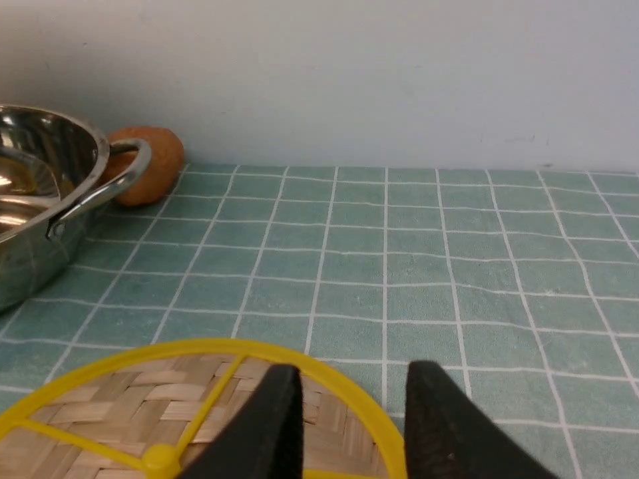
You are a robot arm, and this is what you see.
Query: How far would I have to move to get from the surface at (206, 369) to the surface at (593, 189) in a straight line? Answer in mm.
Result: 383
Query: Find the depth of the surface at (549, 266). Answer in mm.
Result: 434
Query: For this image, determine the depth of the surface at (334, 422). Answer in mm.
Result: 297
